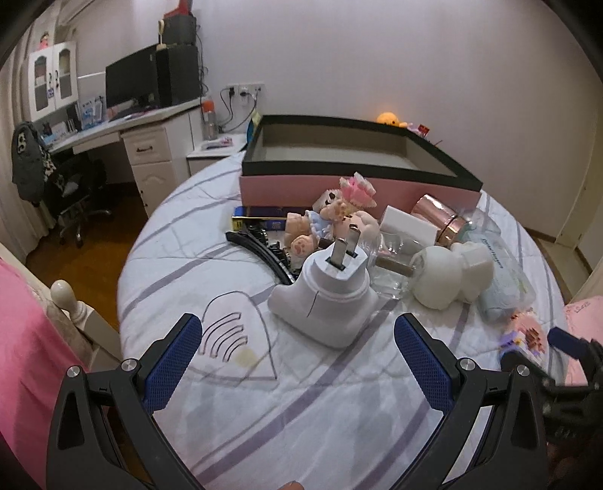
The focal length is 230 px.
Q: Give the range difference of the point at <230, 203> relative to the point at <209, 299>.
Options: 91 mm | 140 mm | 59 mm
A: 91 mm
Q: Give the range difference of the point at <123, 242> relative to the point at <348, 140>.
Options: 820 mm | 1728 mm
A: 820 mm
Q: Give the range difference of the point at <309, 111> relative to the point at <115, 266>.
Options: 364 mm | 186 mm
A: 186 mm
